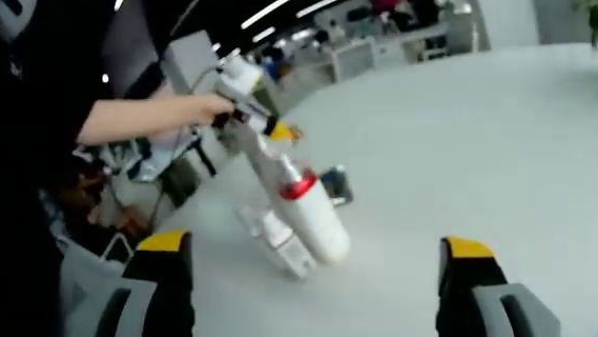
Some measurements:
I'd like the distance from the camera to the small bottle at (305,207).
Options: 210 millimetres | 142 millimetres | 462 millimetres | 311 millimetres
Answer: 210 millimetres
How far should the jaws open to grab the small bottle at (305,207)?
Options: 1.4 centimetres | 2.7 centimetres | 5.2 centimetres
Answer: 5.2 centimetres
